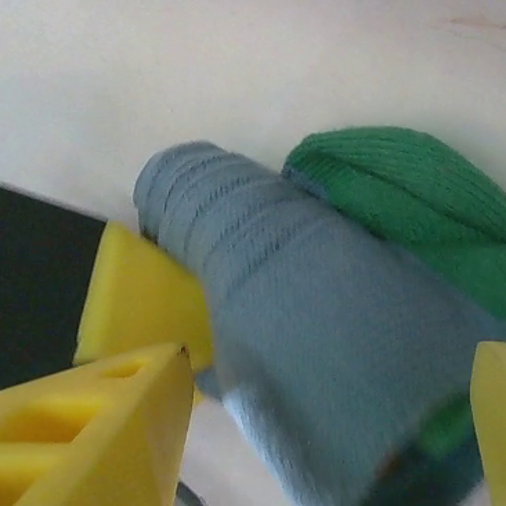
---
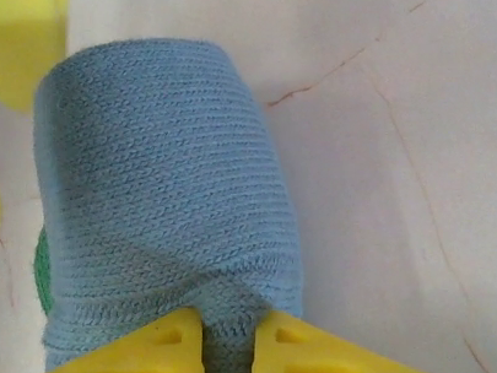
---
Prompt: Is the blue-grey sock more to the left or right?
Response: Left.

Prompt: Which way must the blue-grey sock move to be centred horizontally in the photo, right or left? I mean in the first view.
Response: Left.

